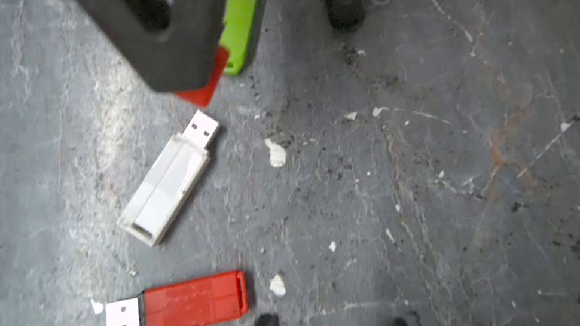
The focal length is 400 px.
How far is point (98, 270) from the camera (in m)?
0.17
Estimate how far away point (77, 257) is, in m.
0.17
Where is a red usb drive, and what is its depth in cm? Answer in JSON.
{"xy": [191, 305], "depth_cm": 16.1}
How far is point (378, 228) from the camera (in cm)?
18.3
